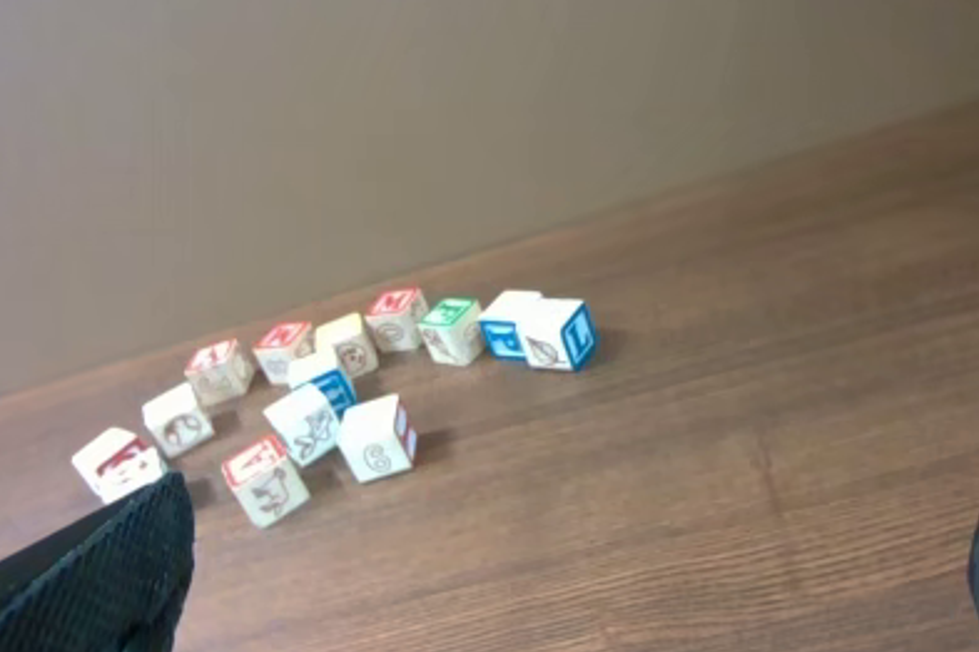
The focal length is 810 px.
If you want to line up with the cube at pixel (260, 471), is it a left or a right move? left
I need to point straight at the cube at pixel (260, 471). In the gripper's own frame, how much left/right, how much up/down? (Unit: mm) 165 left and 210 down
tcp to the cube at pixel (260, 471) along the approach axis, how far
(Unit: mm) 246
